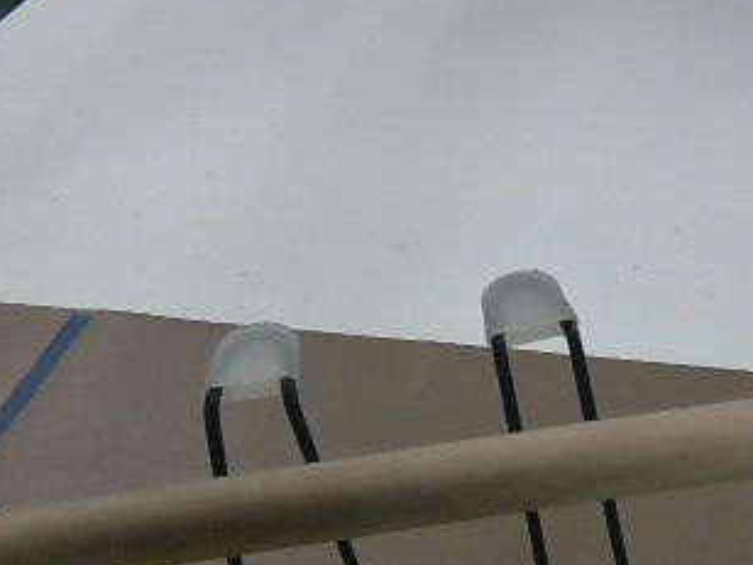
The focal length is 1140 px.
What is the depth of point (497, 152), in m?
0.792
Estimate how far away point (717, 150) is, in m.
0.767
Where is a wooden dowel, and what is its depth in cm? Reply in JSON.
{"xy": [746, 439], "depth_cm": 19.5}
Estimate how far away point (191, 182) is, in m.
0.796
